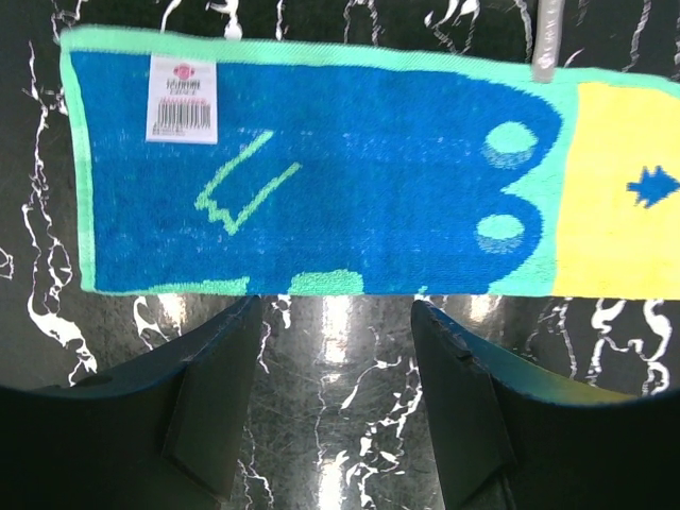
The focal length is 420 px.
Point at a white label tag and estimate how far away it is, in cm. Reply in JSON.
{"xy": [183, 85], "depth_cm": 20.9}
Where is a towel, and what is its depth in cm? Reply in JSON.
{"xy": [357, 170], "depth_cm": 22.9}
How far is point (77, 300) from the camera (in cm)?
22.9
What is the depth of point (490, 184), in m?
0.242
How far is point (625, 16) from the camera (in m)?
0.238
